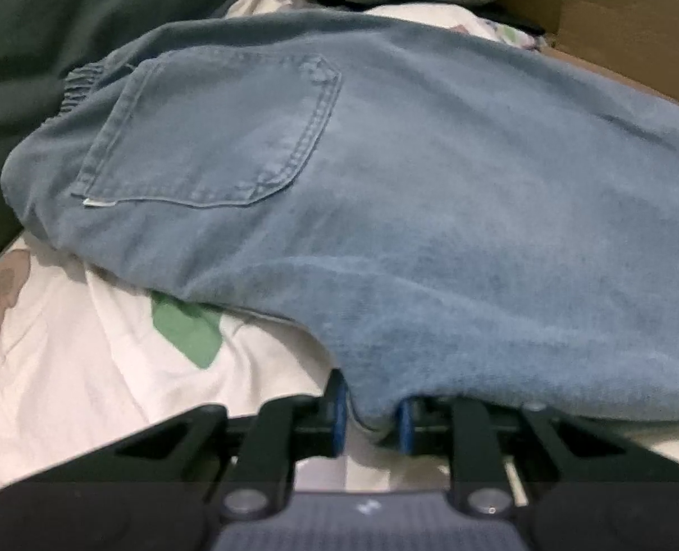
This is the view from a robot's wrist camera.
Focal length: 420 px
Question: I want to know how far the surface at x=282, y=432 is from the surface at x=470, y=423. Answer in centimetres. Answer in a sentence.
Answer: The direct distance between the surface at x=282, y=432 and the surface at x=470, y=423 works out to 4.1 centimetres.

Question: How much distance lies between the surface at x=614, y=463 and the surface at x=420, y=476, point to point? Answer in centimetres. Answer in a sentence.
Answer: The direct distance between the surface at x=614, y=463 and the surface at x=420, y=476 works out to 8.7 centimetres.

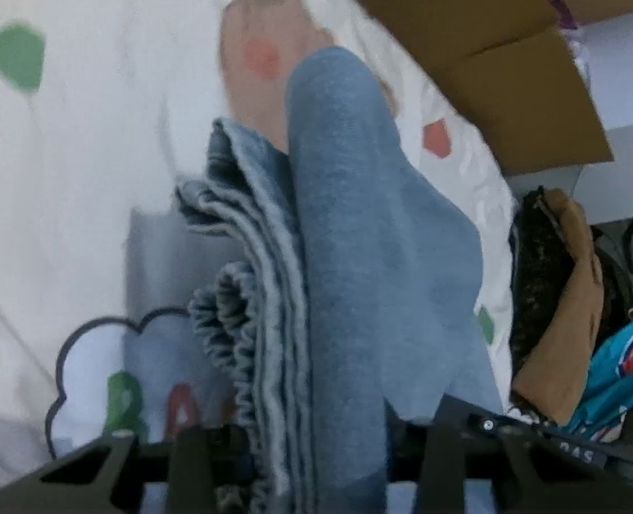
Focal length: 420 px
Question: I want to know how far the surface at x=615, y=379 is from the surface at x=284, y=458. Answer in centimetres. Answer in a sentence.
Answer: The direct distance between the surface at x=615, y=379 and the surface at x=284, y=458 works out to 59.6 centimetres.

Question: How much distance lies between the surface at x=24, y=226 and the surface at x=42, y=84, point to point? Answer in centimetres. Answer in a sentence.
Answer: The direct distance between the surface at x=24, y=226 and the surface at x=42, y=84 works out to 7.9 centimetres.

